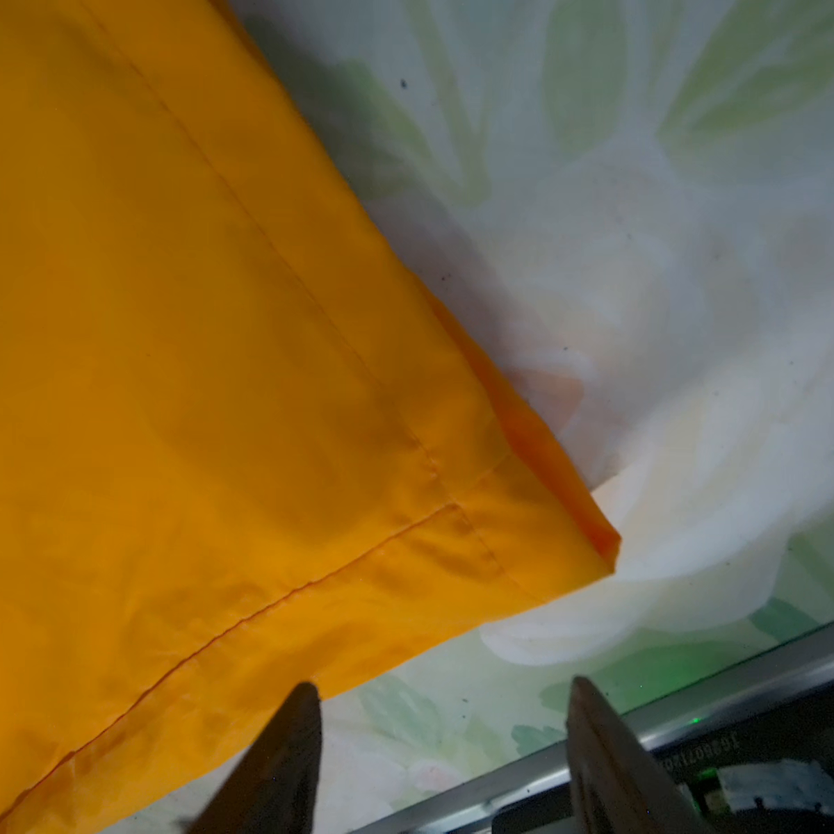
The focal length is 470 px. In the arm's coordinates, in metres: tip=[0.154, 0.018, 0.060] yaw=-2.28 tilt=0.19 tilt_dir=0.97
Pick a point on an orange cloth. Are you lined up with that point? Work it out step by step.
Orange cloth: at (154, 470)
Where the gripper would land: (451, 574)
Gap right in the picture ≈ -0.088 m
Gap up in the picture ≈ 0.015 m
Picture right, in the arm's axes = (cos(yaw), sin(yaw)) = (cos(-2.28), sin(-2.28)) = (-0.651, -0.759)
Picture up, in the arm's axes = (-sin(yaw), cos(yaw)) = (0.759, -0.651)
Move = gap right × picture right + gap up × picture up = -0.088 × (-0.651, -0.759) + 0.015 × (0.759, -0.651) = (0.069, 0.057) m
Goal = tip + move = (0.154, 0.018) + (0.069, 0.057) = (0.223, 0.075) m
Distance to move = √(0.069² + 0.057²) = 0.089 m
Lined up (within 0.02 m)? 0.089 ≥ 0.02, so no
